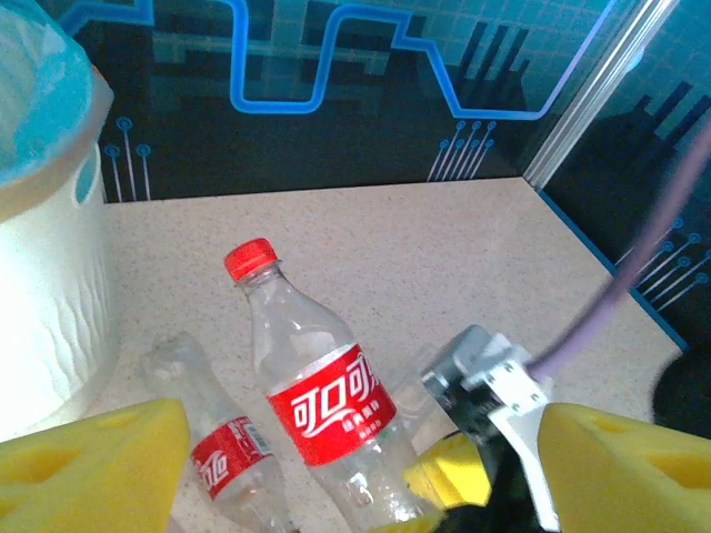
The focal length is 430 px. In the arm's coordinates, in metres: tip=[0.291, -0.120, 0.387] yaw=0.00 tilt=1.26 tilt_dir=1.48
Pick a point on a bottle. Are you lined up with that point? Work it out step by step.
Bottle: at (327, 396)
Spot straight below the gripper: below the picture
Error right in the picture: about 0.016 m
Error up in the picture: about 0.069 m
Picture right, in the arm's axes = (cos(yaw), sin(yaw)) = (cos(0.00), sin(0.00)) = (1.000, 0.000)
Picture up, in the arm's axes = (-sin(yaw), cos(yaw)) = (0.000, 1.000)
Move = error right * picture right + error up * picture up = 0.016 * (1.000, 0.000) + 0.069 * (0.000, 1.000) = (0.016, 0.069) m
Goal = tip + move = (0.291, -0.120) + (0.016, 0.069) = (0.307, -0.051) m
Distance to move = sqrt(0.016^2 + 0.069^2) = 0.071 m
Lined up (within 0.02 m)? 0.071 >= 0.02, so no
